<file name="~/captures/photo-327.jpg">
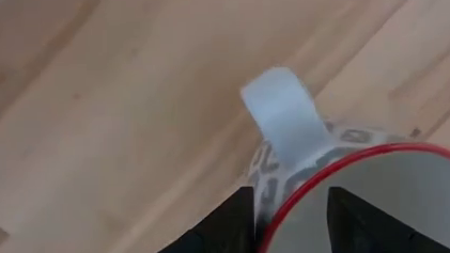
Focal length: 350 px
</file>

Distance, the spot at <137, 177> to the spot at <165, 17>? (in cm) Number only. 9.0
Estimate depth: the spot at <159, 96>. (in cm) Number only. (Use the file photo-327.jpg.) 19.6
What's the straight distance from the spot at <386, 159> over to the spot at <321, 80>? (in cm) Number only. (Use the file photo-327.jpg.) 10.4
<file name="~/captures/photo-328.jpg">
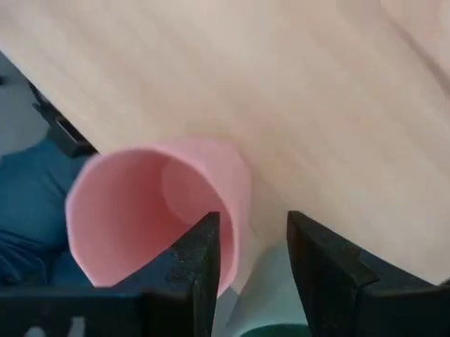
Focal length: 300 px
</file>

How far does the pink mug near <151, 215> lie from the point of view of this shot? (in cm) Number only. 21.2
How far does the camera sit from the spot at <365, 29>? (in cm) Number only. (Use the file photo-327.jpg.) 19.0
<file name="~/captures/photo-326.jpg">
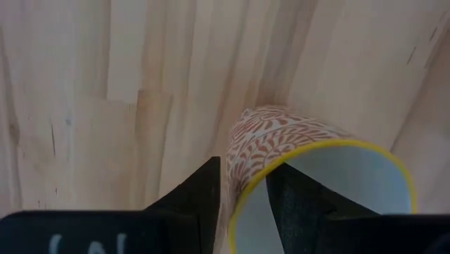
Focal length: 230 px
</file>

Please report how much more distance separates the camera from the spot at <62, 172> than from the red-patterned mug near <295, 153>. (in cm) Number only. 9.9
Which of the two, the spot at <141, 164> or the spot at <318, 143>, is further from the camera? spot at <141, 164>
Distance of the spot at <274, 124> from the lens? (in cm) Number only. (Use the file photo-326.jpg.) 13.0
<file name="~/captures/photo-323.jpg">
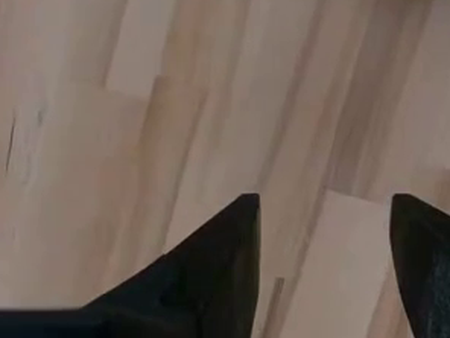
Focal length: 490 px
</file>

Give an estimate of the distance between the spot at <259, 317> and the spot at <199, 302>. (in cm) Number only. 21.2
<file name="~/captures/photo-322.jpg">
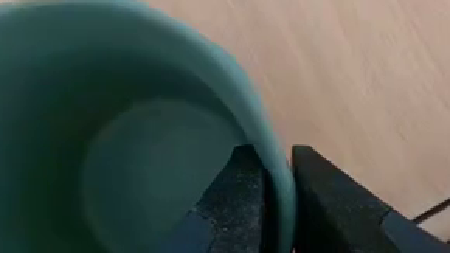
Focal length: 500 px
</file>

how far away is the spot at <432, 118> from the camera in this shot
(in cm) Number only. 18.0
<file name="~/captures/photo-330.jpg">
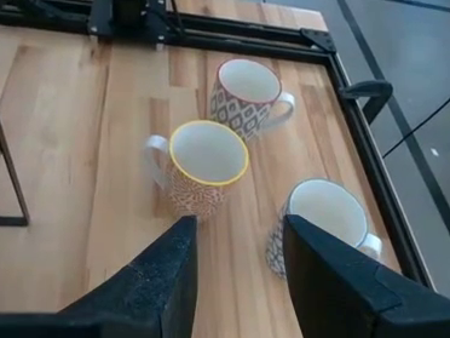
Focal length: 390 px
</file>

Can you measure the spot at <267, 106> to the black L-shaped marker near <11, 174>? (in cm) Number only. 30.0
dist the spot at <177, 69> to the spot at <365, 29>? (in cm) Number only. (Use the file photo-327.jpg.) 10.7
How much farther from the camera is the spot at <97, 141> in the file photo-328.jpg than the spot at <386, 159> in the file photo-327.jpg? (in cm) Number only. 14.5
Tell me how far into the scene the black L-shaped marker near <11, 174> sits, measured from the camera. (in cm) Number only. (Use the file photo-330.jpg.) 34.4
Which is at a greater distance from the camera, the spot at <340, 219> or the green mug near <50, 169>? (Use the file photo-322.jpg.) green mug near <50, 169>
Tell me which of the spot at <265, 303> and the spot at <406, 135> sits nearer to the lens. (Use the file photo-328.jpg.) spot at <265, 303>
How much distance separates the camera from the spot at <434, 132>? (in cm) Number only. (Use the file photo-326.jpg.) 21.4
